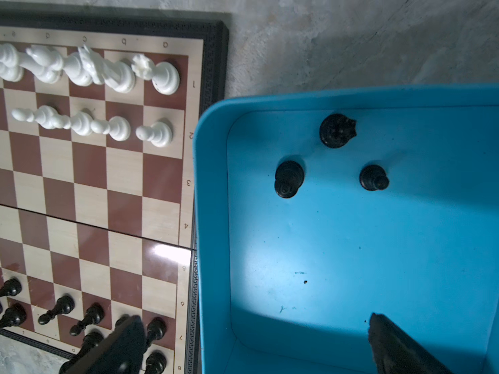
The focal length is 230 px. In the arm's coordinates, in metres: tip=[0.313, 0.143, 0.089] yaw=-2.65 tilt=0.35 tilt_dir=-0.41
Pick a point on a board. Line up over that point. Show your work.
Board: pixel (65, 210)
Going straight down, the gripper lands at: (275, 247)
Error right in the picture ≈ -0.175 m
Error up in the picture ≈ 0.021 m
Picture right, in the arm's axes = (cos(yaw), sin(yaw)) = (cos(-2.65), sin(-2.65)) = (-0.882, -0.472)
Picture up, in the arm's axes = (-sin(yaw), cos(yaw)) = (0.472, -0.882)
Move = error right × picture right + error up × picture up = -0.175 × (-0.882, -0.472) + 0.021 × (0.472, -0.882) = (0.164, 0.064) m
Target = tip + move = (0.313, 0.143) + (0.164, 0.064) = (0.477, 0.207) m
Length of the move = √(0.164² + 0.064²) = 0.176 m
Lined up before the move (within 0.02 m)? 0.176 ≥ 0.02, so no
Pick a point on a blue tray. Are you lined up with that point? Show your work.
Blue tray: pixel (442, 252)
Going straight down, the gripper lands at: (275, 247)
Error right in the picture ≈ 0.109 m
Error up in the picture ≈ 0.005 m, ignoring height (the point only appears below the landing spot because of the viewpoint)
Picture right, in the arm's axes = (cos(yaw), sin(yaw)) = (cos(-2.65), sin(-2.65)) = (-0.882, -0.472)
Picture up, in the arm's axes = (-sin(yaw), cos(yaw)) = (0.472, -0.882)
Move = error right × picture right + error up × picture up = 0.109 × (-0.882, -0.472) + 0.005 × (0.472, -0.882) = (-0.094, -0.056) m
Target = tip + move = (0.313, 0.143) + (-0.094, -0.056) = (0.219, 0.087) m
Length of the move = √((-0.094)² + (-0.056)²) = 0.109 m
Lined up (within 0.02 m)? 0.109 ≥ 0.02, so no
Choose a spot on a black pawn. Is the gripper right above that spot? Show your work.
Black pawn: pixel (65, 304)
Going straight down, the gripper lands at: (275, 247)
Error right in the picture ≈ -0.187 m
Error up in the picture ≈ -0.061 m
Picture right, in the arm's axes = (cos(yaw), sin(yaw)) = (cos(-2.65), sin(-2.65)) = (-0.882, -0.472)
Picture up, in the arm's axes = (-sin(yaw), cos(yaw)) = (0.472, -0.882)
Move = error right × picture right + error up × picture up = -0.187 × (-0.882, -0.472) + (-0.061) × (0.472, -0.882) = (0.136, 0.142) m
Target = tip + move = (0.313, 0.143) + (0.136, 0.142) = (0.449, 0.285) m
Length of the move = √(0.136² + 0.142²) = 0.197 m
Lined up (within 0.02 m)? 0.197 ≥ 0.02, so no
